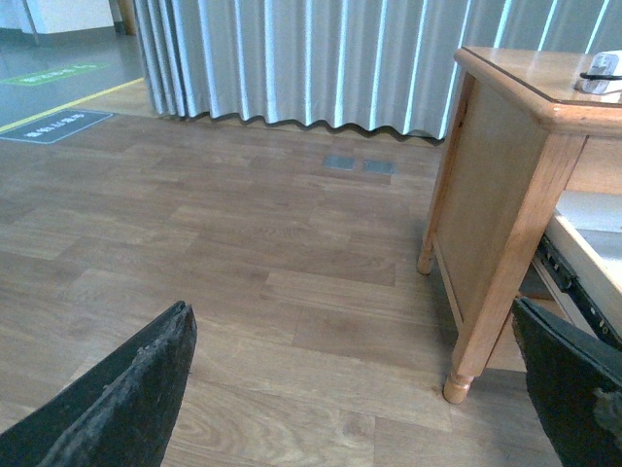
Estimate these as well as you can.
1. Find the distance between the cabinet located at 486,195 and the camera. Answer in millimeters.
approximately 571 millimeters
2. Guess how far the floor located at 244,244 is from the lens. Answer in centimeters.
approximately 106.8 centimeters
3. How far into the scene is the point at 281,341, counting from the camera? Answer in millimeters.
approximately 787 millimeters
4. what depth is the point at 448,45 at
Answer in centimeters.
approximately 164.3 centimeters
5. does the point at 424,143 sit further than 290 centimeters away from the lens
no
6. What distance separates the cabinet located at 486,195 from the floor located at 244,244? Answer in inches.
approximately 26.4 inches
